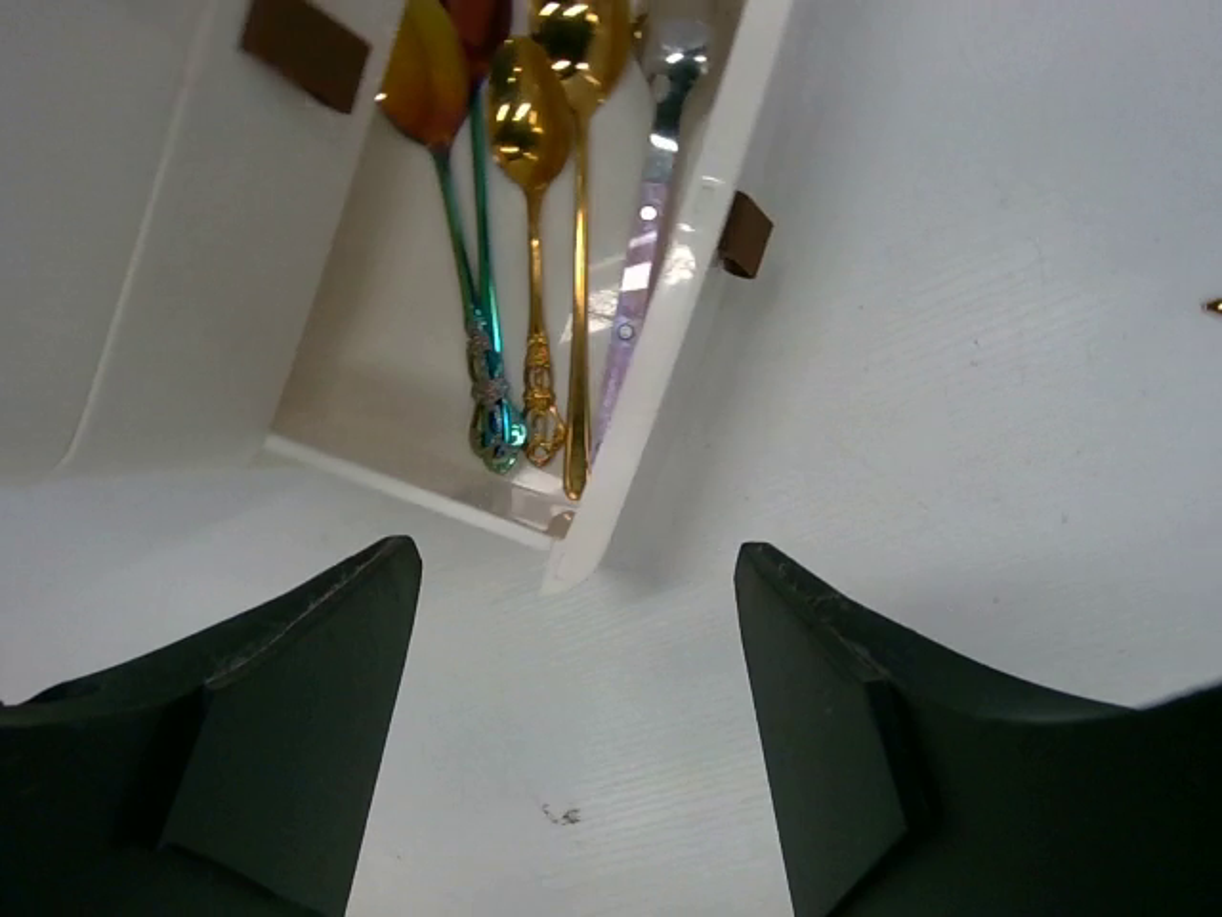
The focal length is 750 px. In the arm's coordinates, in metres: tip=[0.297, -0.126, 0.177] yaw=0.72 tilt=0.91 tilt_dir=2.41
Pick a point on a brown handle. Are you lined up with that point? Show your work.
Brown handle: at (312, 48)
Spot straight below the gripper: (655, 518)
Offset right in the image ≈ -0.080 m
Offset up in the image ≈ 0.132 m
Image right, in the arm's axes = (cos(yaw), sin(yaw)) = (cos(0.72), sin(0.72)) = (0.752, 0.659)
Image up, in the arm's axes = (-sin(yaw), cos(yaw)) = (-0.659, 0.752)
Move = offset right * image right + offset up * image up = -0.080 * (0.752, 0.659) + 0.132 * (-0.659, 0.752) = (-0.147, 0.047) m
Goal = tip + move = (0.297, -0.126) + (-0.147, 0.047) = (0.150, -0.079) m
Distance to move = sqrt((-0.147)^2 + 0.047^2) = 0.154 m
Lined up (within 0.02 m)? 0.154 >= 0.02, so no
